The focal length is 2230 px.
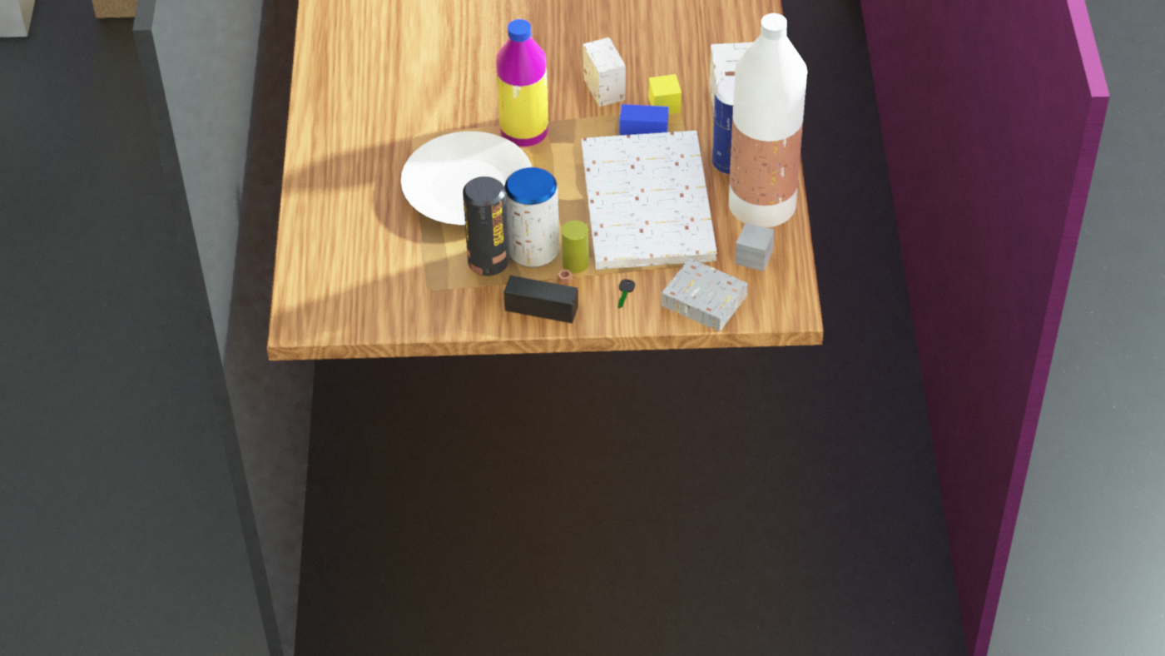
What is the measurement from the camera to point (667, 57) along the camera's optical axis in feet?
10.21

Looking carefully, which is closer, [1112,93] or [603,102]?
[603,102]

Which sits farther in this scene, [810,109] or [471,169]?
[810,109]

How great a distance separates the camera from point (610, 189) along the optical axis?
114.96 inches

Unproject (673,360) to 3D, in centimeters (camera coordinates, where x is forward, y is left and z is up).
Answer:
(376.7, -15.4, -5.5)

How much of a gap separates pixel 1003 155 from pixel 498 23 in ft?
2.41

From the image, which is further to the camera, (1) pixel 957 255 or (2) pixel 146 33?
(1) pixel 957 255

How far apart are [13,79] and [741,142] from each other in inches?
77.07

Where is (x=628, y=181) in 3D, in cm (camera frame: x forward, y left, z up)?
(292.9, -6.1, 19.2)

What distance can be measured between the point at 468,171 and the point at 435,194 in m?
0.06

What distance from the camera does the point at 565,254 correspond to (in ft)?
9.26

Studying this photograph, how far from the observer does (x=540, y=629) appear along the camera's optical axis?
134.45 inches

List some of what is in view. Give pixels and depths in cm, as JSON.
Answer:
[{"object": "box", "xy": [704, 294], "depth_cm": 278.2}]

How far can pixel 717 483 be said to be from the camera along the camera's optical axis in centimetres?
359.5

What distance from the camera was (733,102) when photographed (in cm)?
278.9

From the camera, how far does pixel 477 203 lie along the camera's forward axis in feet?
9.00

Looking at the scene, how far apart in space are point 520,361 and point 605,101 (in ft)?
2.71

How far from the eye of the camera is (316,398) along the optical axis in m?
3.73
